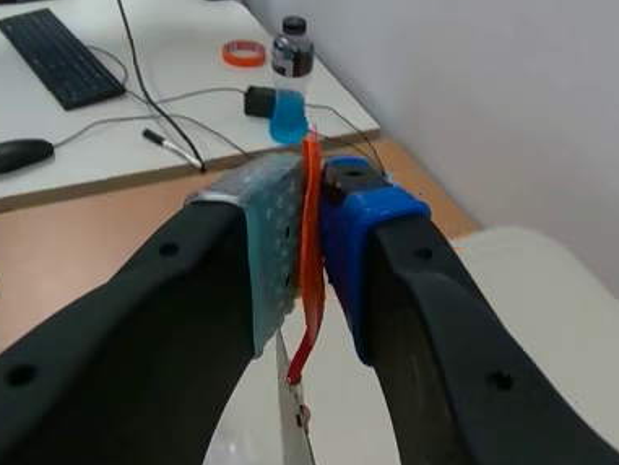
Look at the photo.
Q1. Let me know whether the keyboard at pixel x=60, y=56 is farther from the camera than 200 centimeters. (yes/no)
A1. no

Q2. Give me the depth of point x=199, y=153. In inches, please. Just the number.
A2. 43.1

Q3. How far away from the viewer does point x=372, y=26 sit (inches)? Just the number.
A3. 45.0

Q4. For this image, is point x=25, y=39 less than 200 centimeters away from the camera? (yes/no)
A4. yes

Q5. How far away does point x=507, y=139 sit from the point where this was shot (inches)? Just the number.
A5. 35.0

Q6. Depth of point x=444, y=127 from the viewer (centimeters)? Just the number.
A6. 102.4

